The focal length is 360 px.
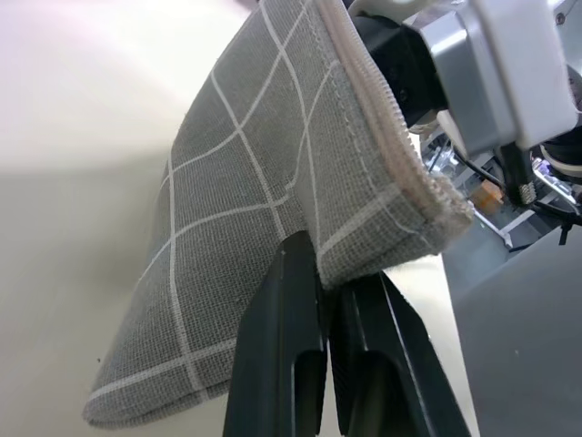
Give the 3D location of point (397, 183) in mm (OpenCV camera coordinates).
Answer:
(18, -6, 61)

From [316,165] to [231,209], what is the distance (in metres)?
0.04

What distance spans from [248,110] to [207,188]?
33 millimetres

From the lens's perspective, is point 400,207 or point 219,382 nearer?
point 400,207

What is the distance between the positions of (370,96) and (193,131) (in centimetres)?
10.8

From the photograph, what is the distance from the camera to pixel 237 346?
0.201ft

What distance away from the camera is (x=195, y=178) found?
0.14 m

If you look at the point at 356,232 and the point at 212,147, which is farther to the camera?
the point at 212,147

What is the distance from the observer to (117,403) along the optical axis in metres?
0.09

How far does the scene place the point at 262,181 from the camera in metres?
0.12

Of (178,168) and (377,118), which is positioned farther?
(178,168)

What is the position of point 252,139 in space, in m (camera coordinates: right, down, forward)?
(-0.014, -0.029, 0.130)

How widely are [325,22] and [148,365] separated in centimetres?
9.7

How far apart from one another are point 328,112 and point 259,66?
0.211 ft

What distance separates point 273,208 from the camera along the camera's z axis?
11.0 centimetres

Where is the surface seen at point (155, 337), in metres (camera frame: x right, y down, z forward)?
(-0.034, 0.030, 0.091)

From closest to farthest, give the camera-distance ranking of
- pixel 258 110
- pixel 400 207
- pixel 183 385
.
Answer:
pixel 400 207
pixel 183 385
pixel 258 110

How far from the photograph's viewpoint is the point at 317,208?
7.7 cm

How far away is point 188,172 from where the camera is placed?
0.14 meters

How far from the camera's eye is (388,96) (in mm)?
69

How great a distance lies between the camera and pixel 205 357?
3.34 inches

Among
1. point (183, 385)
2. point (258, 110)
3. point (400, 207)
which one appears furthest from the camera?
point (258, 110)
